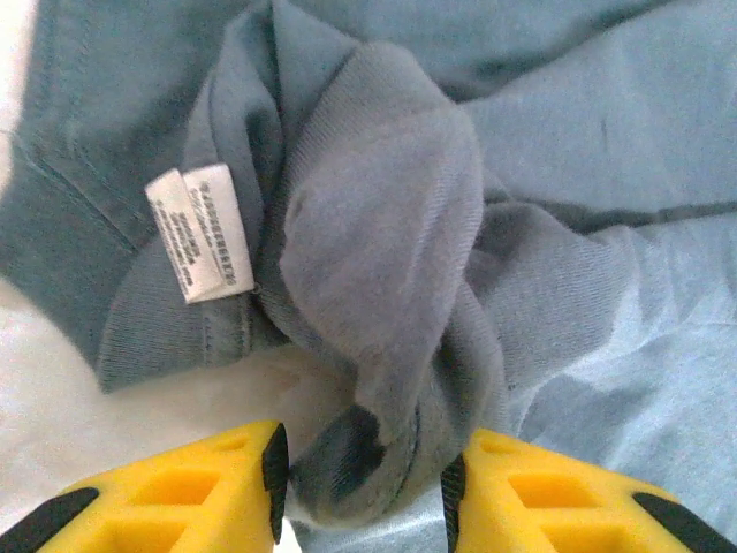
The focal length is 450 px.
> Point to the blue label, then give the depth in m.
I'd need a view that shows the blue label, and this one doesn't.
